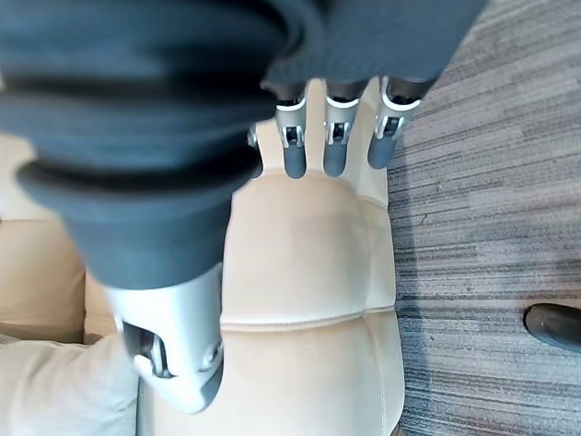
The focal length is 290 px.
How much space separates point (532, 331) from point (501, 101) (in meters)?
0.43

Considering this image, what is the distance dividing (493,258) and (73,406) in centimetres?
70.9

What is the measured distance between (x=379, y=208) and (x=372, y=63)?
18.97 inches

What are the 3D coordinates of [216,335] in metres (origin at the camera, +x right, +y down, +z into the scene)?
(-0.023, 0.037, 0.089)

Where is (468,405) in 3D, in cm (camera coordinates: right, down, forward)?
(33.5, 35.4, 54.8)

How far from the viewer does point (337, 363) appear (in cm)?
32.9

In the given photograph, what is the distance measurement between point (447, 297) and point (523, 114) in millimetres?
371

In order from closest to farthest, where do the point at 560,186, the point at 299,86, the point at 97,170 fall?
the point at 97,170
the point at 299,86
the point at 560,186

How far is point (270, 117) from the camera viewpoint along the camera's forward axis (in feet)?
0.22

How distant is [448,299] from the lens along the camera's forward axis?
1.929 feet

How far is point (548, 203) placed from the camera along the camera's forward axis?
0.53 meters

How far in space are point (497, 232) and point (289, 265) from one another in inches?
17.62

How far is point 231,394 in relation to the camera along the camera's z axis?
0.34 m

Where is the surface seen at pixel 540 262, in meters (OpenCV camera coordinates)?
(0.438, 0.079, 0.527)

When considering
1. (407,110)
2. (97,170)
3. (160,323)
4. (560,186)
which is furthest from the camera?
(560,186)

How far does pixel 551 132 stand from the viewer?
0.55m

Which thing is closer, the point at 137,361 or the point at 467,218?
the point at 137,361

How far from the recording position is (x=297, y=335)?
0.33 m

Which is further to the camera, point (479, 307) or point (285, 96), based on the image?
point (479, 307)

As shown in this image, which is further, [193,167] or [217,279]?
[217,279]

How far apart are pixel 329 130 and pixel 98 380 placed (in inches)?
17.00

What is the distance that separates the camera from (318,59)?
0.07 meters

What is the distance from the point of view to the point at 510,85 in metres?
0.59
